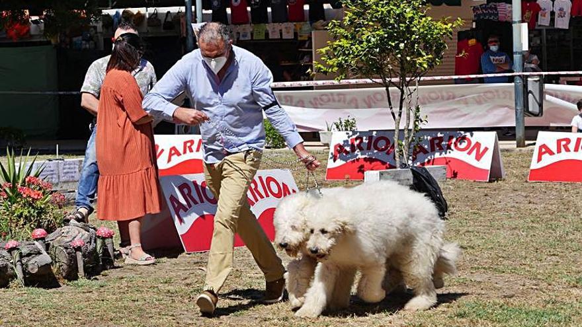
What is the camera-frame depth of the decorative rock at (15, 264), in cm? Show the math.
Edge pixels: (15, 240), (20, 285)
Actual size parallel to the image plane ≈ 33.8 cm
Size in pixels = √((20 − 15)² + (285 − 240)²) = 45 px
Focal length ≈ 1010 px
Distance from the camera = focal length × actual size / size in pixels = 1010 × 33.8 / 45 = 758.6 cm
